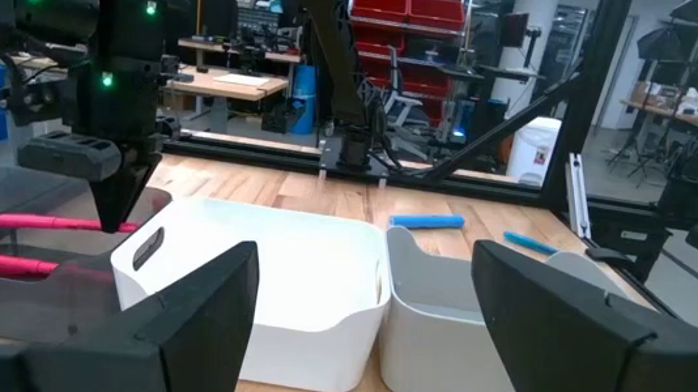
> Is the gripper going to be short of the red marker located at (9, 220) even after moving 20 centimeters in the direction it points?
yes
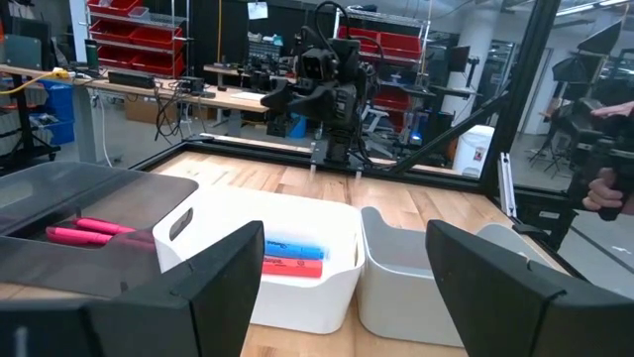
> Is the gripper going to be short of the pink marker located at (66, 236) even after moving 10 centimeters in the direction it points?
yes
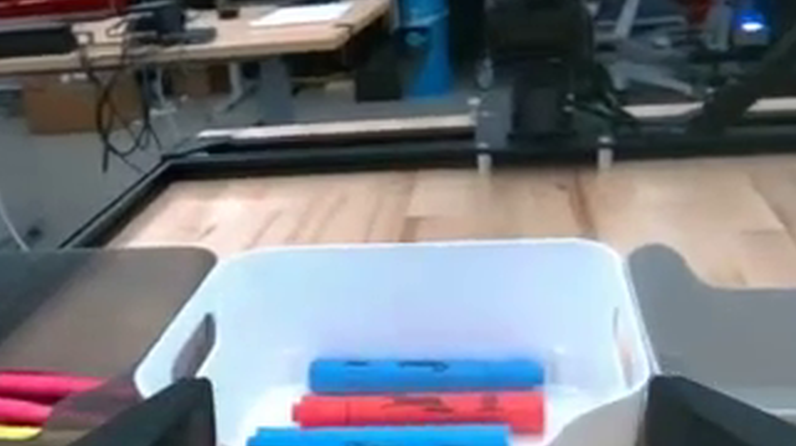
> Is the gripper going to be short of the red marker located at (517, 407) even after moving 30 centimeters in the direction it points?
no
